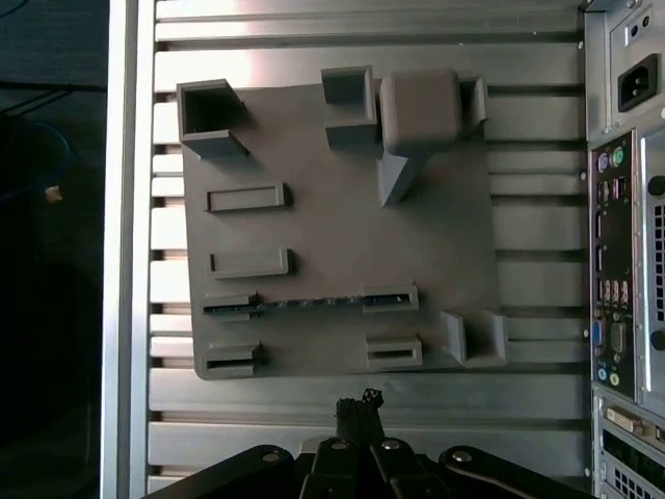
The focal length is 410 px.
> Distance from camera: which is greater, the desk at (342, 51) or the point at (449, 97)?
desk at (342, 51)
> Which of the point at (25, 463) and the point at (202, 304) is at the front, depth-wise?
point at (202, 304)
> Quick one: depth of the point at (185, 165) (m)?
0.299
